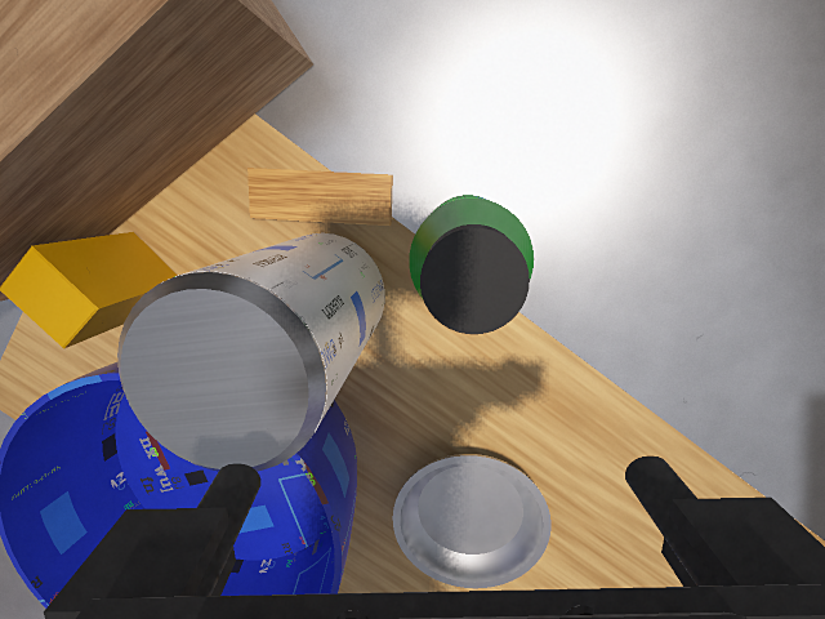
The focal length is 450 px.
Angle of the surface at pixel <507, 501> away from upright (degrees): 90
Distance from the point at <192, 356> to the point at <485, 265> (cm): 8.8
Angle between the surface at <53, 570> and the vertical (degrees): 3
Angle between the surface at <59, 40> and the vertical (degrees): 90
